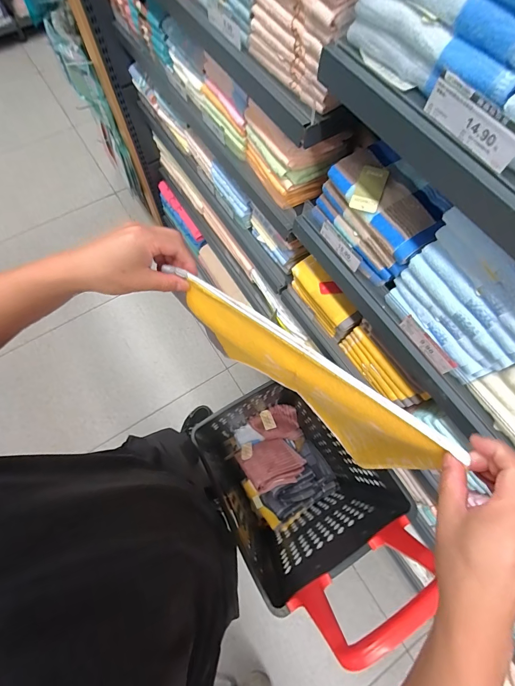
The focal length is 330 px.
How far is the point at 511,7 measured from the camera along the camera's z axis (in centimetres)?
25.9

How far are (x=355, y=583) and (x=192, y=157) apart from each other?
1.71m

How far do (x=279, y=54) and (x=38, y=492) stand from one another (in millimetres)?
629

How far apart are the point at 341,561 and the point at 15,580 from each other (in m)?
0.72

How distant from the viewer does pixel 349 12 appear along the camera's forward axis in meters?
0.38

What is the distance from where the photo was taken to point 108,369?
1683 mm

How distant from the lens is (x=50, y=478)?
1.010 ft

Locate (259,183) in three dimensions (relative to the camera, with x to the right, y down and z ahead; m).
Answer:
(0.004, -0.371, 0.778)

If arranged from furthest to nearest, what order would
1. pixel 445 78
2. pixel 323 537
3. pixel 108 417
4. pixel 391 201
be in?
pixel 108 417, pixel 323 537, pixel 391 201, pixel 445 78

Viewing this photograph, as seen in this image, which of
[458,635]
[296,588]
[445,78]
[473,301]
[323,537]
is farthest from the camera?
[323,537]

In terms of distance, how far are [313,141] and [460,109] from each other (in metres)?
0.25

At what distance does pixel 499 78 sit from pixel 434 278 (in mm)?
225

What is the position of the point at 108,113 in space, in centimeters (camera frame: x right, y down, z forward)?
(-62.6, -96.7, 140.5)

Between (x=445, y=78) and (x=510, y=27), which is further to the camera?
(x=445, y=78)

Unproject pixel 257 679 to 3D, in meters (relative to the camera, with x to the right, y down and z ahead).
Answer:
(0.001, 1.203, 1.192)

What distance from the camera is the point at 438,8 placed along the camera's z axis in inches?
11.66

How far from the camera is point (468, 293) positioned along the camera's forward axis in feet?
1.38

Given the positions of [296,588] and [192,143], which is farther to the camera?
[192,143]

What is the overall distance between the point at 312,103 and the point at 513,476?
51.8 centimetres

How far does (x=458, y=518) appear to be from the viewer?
0.27 metres

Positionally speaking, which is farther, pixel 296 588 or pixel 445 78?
pixel 296 588

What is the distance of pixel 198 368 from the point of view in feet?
5.39

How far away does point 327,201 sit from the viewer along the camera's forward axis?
58.6cm
